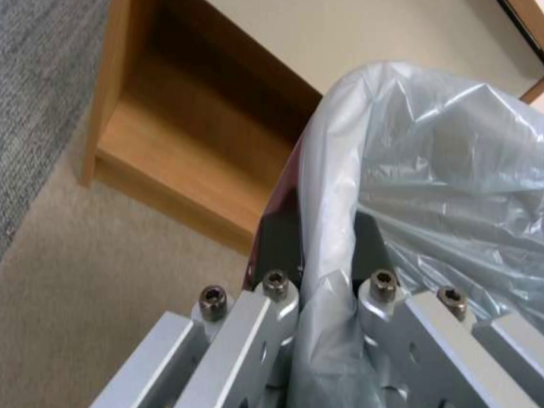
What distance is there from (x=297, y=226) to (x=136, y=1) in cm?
30.8

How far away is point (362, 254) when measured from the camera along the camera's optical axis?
100mm

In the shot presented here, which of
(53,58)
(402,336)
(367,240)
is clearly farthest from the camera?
(53,58)

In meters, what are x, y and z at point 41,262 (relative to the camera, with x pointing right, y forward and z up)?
(-0.272, 0.376, -0.051)

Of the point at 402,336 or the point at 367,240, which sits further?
the point at 367,240

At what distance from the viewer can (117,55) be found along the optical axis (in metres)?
0.34

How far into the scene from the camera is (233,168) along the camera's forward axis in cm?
51.9

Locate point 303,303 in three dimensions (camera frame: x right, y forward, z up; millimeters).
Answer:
(9, 91, -22)

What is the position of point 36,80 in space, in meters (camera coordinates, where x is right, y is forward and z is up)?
(-0.342, 0.464, 0.135)

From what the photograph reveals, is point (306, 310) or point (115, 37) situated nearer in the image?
point (306, 310)

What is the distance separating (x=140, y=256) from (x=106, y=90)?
0.577ft

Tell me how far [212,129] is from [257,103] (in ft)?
0.45

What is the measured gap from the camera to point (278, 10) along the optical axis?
0.28 meters

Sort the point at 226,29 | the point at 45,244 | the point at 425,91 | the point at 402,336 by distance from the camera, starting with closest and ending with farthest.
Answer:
the point at 402,336 → the point at 425,91 → the point at 45,244 → the point at 226,29

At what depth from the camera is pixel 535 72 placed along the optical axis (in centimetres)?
29.2

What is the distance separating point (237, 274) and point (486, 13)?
0.41 m

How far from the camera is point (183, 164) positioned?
46.5 centimetres

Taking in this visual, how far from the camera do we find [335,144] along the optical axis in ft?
0.34

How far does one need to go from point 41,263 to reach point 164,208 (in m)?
0.16

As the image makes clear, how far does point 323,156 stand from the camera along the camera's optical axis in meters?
0.10

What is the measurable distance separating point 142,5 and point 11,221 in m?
0.24

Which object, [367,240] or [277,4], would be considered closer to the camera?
[367,240]

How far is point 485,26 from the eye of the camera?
0.893ft
